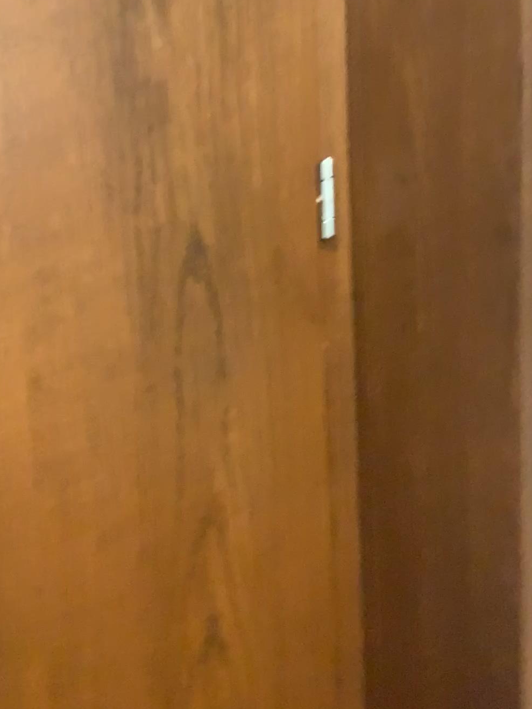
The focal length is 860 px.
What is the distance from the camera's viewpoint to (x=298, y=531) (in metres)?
1.03

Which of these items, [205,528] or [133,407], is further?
[205,528]

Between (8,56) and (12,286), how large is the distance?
0.73ft

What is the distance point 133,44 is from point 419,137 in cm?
30

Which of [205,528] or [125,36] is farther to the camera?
[205,528]

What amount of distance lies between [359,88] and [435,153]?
13cm

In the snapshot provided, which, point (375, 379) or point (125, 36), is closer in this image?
point (125, 36)

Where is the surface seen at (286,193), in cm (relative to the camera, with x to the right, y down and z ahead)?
(2, -18, 95)

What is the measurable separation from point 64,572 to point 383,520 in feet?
1.18

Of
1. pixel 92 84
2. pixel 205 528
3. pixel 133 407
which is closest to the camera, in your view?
pixel 92 84

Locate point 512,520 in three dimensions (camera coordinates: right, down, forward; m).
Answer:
(0.23, 0.15, 0.82)

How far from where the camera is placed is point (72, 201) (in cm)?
85

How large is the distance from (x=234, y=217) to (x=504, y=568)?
1.47 feet

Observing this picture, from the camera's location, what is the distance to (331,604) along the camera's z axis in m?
1.07

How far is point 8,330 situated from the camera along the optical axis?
2.79 feet

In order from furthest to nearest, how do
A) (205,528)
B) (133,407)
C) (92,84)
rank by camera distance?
(205,528) → (133,407) → (92,84)

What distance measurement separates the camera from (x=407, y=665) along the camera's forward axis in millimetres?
1051

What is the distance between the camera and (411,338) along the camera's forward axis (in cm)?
94

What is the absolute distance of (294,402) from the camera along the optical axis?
997mm

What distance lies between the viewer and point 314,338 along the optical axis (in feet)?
3.28

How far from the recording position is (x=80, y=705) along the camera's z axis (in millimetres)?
954

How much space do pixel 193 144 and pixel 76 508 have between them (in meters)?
0.40

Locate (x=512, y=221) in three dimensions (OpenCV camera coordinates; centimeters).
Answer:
(22, -12, 76)
